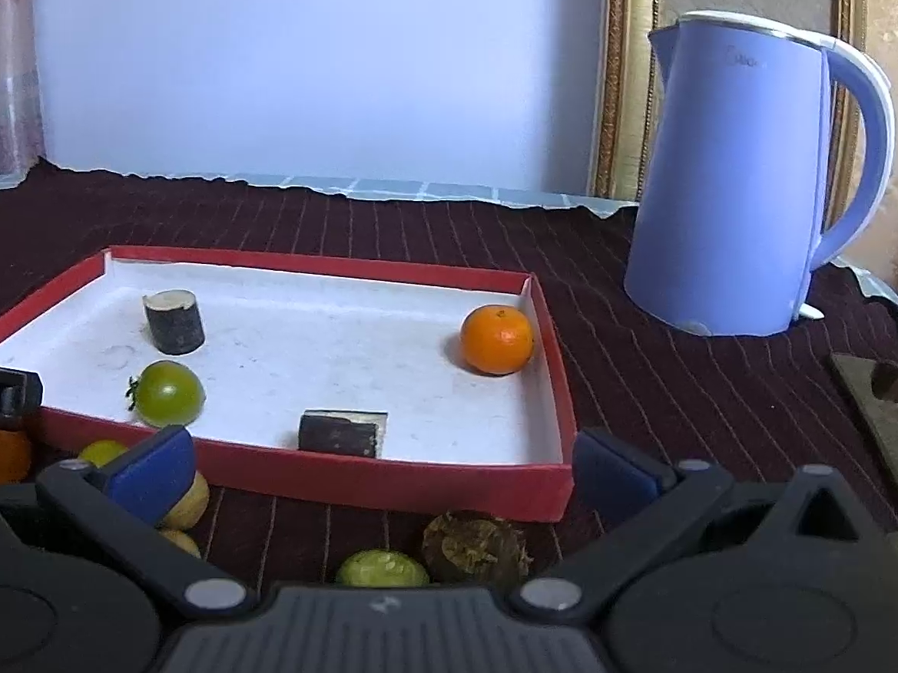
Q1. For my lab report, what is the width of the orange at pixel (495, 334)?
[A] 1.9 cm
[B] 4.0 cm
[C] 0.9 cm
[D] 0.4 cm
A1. [B] 4.0 cm

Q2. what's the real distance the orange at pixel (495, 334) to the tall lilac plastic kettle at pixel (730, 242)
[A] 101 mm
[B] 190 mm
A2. [B] 190 mm

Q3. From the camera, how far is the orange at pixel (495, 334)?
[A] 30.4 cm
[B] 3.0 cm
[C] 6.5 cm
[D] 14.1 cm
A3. [A] 30.4 cm

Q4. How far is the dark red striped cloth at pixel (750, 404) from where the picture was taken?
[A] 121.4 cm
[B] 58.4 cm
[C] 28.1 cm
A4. [C] 28.1 cm

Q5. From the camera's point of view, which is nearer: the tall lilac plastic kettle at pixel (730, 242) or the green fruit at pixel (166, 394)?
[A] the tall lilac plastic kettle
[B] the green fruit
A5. [B] the green fruit

